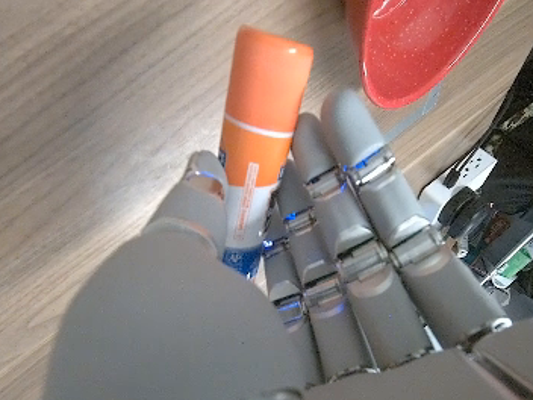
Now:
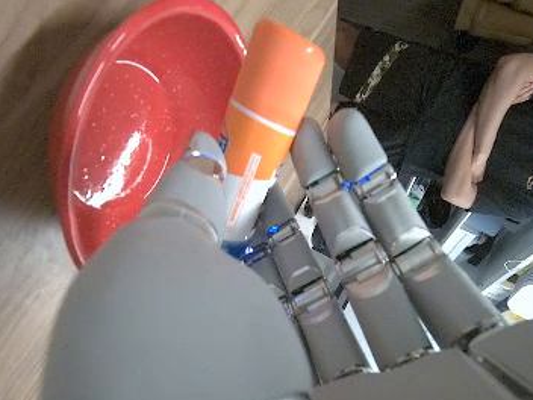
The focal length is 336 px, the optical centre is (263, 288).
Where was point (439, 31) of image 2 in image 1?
out of view
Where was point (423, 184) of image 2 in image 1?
out of view
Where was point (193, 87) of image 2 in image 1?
out of view
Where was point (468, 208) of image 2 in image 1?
out of view
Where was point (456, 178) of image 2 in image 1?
out of view
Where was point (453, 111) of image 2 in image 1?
out of view
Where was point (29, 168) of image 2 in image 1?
out of view
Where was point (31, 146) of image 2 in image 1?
out of view
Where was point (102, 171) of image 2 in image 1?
out of view
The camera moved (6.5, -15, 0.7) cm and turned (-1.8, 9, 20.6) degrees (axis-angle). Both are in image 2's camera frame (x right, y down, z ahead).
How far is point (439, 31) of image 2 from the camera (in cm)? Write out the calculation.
In image 1: out of view, so can't triangulate
Depth by eye ≈ 131.7 cm
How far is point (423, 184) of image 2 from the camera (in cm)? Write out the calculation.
In image 1: out of view, so can't triangulate
Depth by eye ≈ 175.5 cm
